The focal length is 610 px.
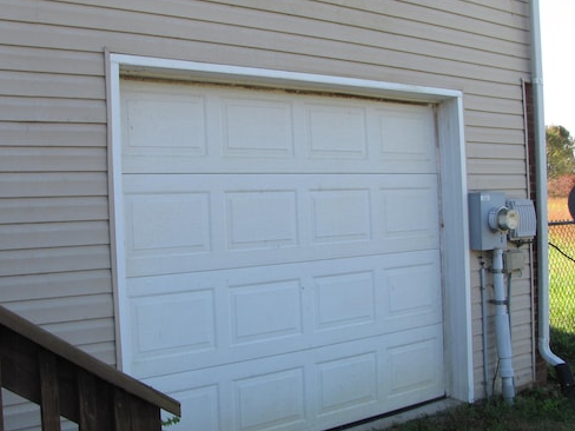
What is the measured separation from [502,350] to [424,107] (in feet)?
6.33

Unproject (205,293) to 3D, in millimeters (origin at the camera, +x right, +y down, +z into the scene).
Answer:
(-486, 465, 3607)

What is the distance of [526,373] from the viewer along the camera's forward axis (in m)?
5.10

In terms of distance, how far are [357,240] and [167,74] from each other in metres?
1.75

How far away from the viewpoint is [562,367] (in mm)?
4932

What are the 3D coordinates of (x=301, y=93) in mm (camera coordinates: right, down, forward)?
(87, -803, 4049)

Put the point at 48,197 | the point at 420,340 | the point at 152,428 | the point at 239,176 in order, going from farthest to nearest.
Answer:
the point at 420,340 > the point at 239,176 > the point at 48,197 > the point at 152,428

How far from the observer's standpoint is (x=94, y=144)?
3.08m

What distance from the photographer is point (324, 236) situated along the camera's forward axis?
4.13m

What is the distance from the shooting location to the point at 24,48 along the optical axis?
2914 millimetres

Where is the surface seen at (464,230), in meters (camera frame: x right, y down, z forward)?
(1.32, 0.11, 4.64)

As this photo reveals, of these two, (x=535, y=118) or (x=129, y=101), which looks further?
(x=535, y=118)

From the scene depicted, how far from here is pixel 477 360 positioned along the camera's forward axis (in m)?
4.75

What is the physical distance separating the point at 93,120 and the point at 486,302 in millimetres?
3273

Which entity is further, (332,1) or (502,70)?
(502,70)

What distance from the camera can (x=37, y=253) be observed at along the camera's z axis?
2.93 metres

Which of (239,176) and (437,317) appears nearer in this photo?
(239,176)

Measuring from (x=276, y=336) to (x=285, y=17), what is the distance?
1.99 meters

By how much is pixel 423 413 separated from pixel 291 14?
9.52ft

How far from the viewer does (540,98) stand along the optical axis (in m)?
5.20

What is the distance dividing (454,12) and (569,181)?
28.2 metres

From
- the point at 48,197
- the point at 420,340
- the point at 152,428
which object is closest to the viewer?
the point at 152,428

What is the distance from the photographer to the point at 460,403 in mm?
4651
